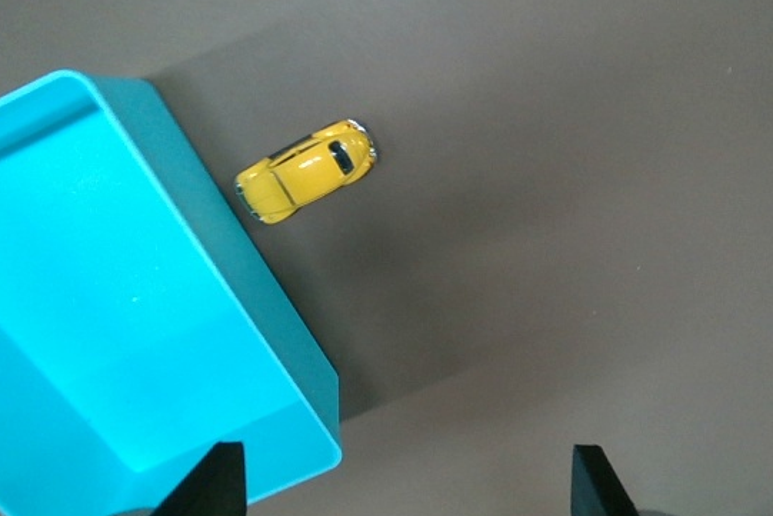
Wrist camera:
How far is the yellow car in front of your fingers, counting only the direction they point? -> Approximately 25.2 cm
to point at the yellow car how must the gripper move in left right and up down -> 7.4 cm left; 10.3 cm up
